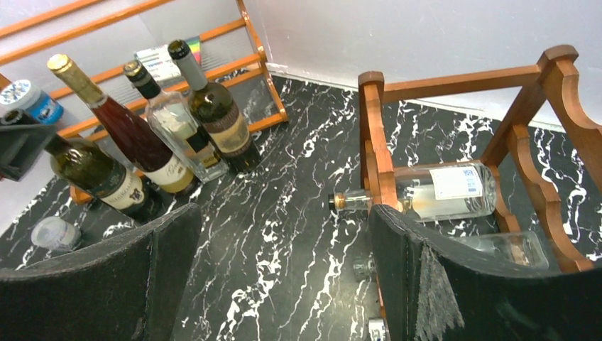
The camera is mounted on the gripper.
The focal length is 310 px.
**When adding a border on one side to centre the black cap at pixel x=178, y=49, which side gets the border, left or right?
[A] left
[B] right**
A

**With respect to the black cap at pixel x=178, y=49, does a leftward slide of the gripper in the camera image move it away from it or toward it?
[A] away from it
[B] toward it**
B

